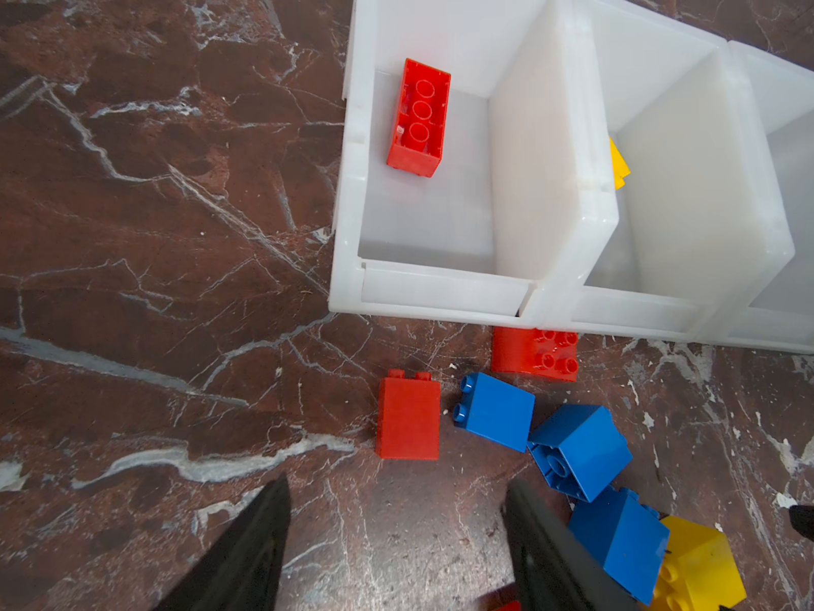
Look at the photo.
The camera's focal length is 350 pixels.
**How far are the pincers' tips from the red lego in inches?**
~3.6 inches.

